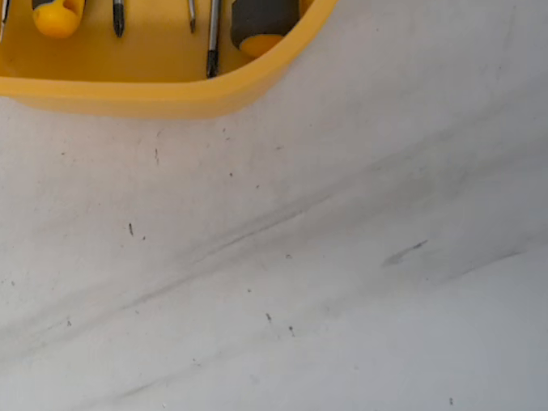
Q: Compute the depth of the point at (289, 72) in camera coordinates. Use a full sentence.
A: From the look of it, the point at (289, 72) is 242 mm from the camera.
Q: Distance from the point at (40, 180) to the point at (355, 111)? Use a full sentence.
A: The actual distance between the point at (355, 111) and the point at (40, 180) is close to 137 mm.
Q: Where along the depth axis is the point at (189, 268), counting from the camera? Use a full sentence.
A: The camera sees the point at (189, 268) at a depth of 230 mm.
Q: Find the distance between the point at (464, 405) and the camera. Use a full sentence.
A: The camera is separated from the point at (464, 405) by 228 mm.
